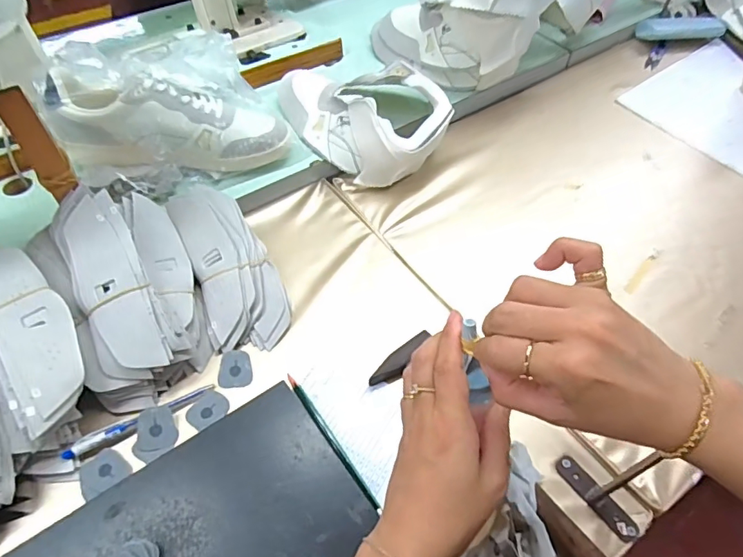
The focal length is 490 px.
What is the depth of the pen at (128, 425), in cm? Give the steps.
Edges: (61, 453), (214, 388)
Physical size across the view ≈ 15.7 cm
Apparent size = sqrt((214 - 61)^2 + (453 - 388)^2) = 166 px
Depth = focal length * physical size / apparent size = 490 * 15.7 / 166 = 46.3 cm
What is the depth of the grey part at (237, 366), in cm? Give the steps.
Edges: (235, 349), (235, 388)
Physical size across the view ≈ 3.9 cm
Apparent size = 388 - 349 = 39 px
Depth = focal length * physical size / apparent size = 490 * 3.9 / 39 = 49.0 cm
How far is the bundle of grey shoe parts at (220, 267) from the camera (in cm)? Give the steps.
Edges: (203, 184), (260, 349)
Physical size across the view ≈ 19.8 cm
Apparent size = sqrt((260 - 203)^2 + (349 - 184)^2) = 175 px
Depth = focal length * physical size / apparent size = 490 * 19.8 / 175 = 55.4 cm
